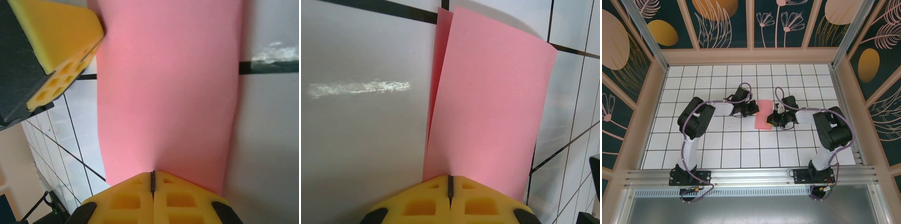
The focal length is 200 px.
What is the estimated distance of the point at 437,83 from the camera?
0.263 feet

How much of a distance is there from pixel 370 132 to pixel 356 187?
0.061ft

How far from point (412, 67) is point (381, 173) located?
0.038 m

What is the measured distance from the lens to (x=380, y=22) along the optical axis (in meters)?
0.060

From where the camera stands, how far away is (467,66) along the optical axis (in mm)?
90

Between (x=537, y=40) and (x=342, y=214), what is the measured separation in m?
0.137

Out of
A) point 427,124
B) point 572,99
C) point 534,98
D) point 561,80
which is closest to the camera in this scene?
point 427,124

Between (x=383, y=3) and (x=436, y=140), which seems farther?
(x=436, y=140)

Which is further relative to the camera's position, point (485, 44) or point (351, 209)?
point (485, 44)

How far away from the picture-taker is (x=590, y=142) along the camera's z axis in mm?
324

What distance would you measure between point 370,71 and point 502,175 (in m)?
0.107

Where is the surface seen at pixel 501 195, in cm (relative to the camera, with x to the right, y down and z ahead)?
(1.8, 3.0, 7.2)

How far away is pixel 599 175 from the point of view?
0.483 feet

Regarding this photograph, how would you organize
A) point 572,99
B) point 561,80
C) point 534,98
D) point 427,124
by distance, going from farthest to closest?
point 572,99 > point 561,80 > point 534,98 > point 427,124

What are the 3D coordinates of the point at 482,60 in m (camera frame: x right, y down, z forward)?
(0.015, -0.024, 0.096)

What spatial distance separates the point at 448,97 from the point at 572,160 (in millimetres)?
245

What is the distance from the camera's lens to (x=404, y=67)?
0.226 ft

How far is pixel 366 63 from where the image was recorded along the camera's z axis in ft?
0.196

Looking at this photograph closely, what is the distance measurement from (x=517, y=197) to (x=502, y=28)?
4.87 inches

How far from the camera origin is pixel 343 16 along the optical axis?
0.053 m

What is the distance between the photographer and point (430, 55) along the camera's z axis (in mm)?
76

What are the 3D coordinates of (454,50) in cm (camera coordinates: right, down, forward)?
(0.2, -2.6, 8.4)

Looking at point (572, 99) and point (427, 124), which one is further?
point (572, 99)
